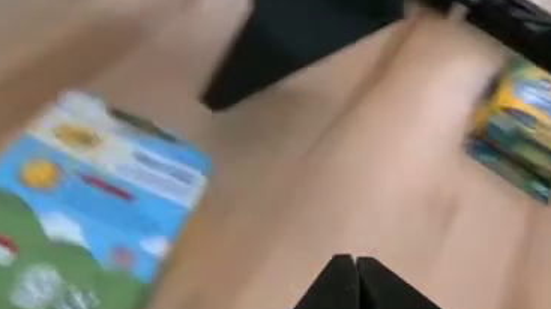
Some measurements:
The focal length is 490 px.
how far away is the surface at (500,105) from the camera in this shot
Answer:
around 326 millimetres
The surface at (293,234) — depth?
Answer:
around 236 millimetres
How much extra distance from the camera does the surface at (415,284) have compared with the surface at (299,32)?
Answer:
around 48 millimetres
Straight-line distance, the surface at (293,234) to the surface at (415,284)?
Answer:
around 67 millimetres
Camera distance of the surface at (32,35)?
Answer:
around 274 millimetres
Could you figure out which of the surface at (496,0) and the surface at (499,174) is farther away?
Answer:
the surface at (496,0)
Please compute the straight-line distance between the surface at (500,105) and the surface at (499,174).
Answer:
around 48 millimetres
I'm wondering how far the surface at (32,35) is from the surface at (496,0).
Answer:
around 375 millimetres
